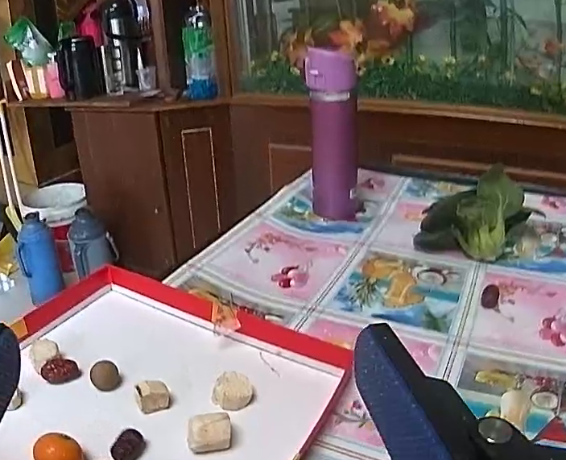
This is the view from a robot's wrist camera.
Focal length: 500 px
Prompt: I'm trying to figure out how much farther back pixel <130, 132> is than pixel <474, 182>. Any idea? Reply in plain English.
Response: It's 2.8 feet farther away.

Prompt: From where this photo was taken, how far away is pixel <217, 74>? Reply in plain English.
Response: Approximately 5.2 feet.

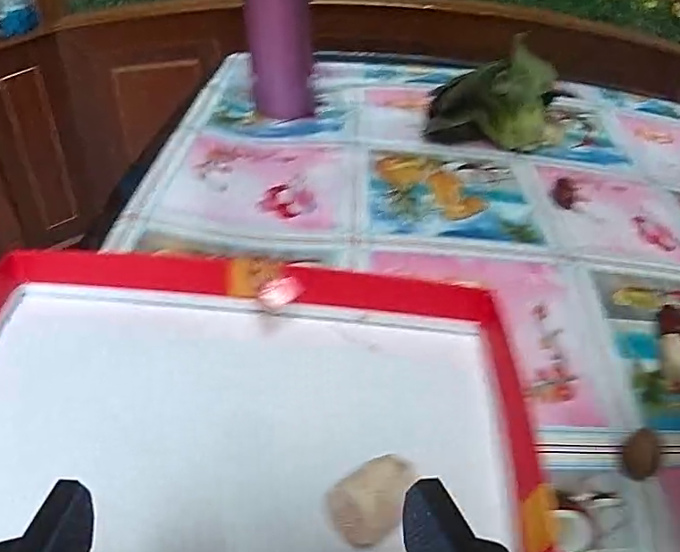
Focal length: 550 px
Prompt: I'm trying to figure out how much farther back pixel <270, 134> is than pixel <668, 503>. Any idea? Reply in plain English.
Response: It's 0.9 feet farther away.

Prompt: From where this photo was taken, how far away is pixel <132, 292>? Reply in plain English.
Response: Approximately 0.9 feet.

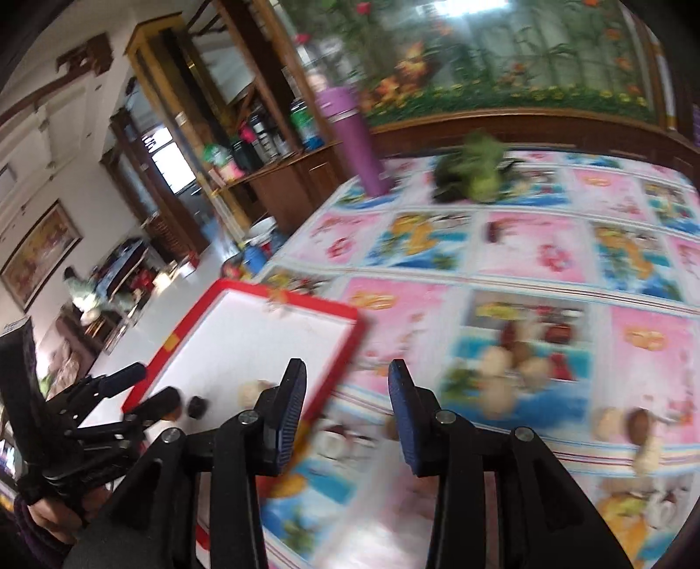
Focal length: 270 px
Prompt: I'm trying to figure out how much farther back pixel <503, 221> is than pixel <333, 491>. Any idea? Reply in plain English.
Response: It's 0.4 feet farther away.

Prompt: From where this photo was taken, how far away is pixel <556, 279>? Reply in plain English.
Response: Approximately 0.7 feet.

